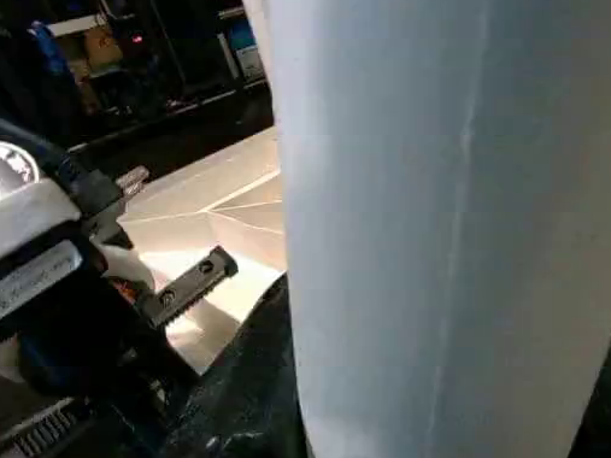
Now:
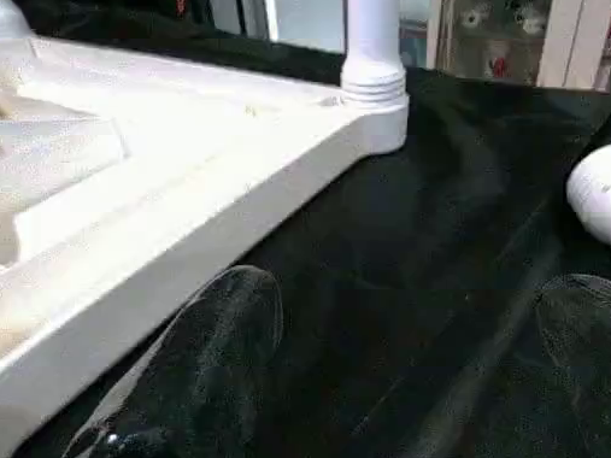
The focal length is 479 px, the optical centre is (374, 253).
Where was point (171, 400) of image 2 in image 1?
on the gripper
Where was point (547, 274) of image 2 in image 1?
out of view
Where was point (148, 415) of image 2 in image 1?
on the gripper
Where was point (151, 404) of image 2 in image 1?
on the gripper
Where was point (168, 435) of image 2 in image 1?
on the gripper
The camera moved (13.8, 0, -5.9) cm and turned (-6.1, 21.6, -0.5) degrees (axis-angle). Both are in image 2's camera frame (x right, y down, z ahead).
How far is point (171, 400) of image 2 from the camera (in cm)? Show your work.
Match in image 1: it moves with the camera, so can't triangulate
Depth by eye ~ 6.3 cm
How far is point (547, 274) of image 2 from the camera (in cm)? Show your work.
Match in image 1: out of view, so can't triangulate
Depth by eye ~ 31.5 cm
